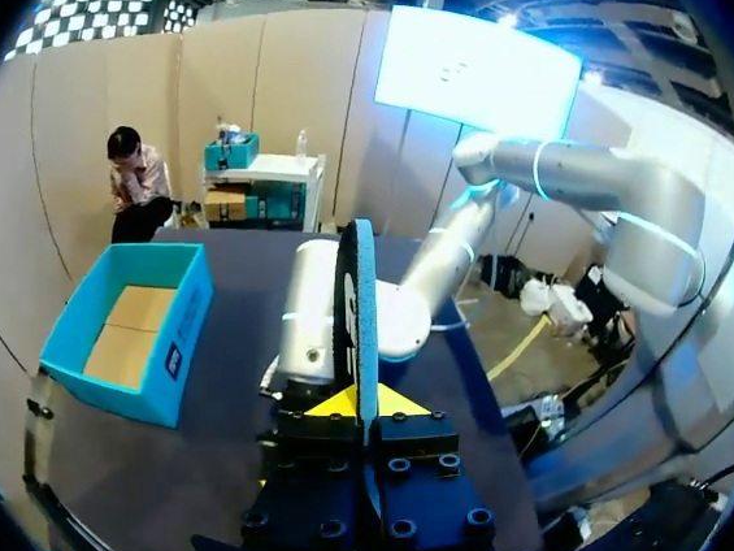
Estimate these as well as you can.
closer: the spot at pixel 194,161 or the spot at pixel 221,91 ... The spot at pixel 221,91
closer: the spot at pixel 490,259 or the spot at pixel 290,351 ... The spot at pixel 290,351
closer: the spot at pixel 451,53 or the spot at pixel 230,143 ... The spot at pixel 451,53
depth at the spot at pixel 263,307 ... 0.62 metres
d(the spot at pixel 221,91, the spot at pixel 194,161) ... 0.67 metres
